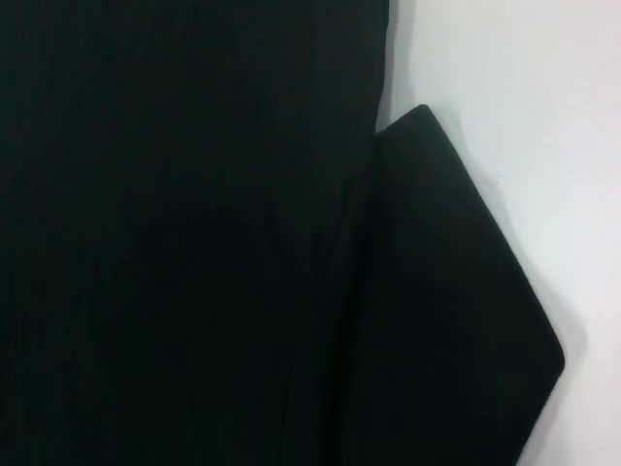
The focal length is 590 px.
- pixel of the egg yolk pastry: Not in view
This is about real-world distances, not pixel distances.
- point (344, 421) distance from point (325, 197): 8.8 cm
- sleeve in view: Yes
